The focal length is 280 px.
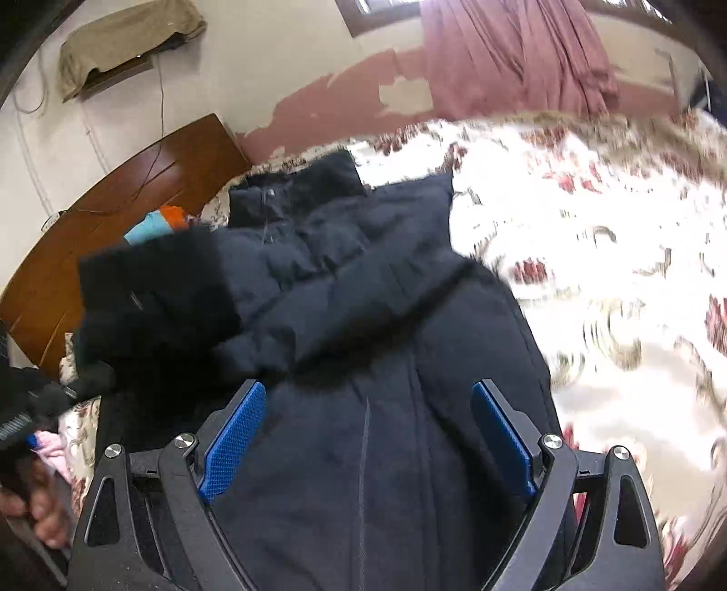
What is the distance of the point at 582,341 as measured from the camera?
134 millimetres

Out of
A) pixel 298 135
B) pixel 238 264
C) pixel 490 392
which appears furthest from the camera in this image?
pixel 298 135

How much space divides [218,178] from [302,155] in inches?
21.83

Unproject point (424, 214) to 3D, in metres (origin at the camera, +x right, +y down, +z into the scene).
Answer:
(0.063, -0.099, 0.284)

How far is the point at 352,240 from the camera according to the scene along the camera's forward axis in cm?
32.5

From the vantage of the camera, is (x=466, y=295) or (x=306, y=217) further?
(x=306, y=217)

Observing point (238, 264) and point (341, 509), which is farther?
point (238, 264)

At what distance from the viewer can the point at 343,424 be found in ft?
0.594

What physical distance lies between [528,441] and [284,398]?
194 mm

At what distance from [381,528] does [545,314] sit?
0.163 m

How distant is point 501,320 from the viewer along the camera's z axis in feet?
0.530

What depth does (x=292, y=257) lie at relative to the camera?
0.346m

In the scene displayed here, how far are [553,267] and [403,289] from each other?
125 millimetres

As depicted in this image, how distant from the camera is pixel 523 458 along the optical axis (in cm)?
6.5

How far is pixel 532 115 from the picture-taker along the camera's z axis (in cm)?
61.2

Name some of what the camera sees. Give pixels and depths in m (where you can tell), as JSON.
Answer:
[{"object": "coat", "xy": [386, 478], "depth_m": 0.135}, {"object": "wooden headboard", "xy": [131, 189]}]

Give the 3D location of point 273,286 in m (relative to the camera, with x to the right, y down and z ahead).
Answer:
(-0.107, -0.024, 0.314)

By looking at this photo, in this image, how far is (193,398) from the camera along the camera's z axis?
0.230 metres
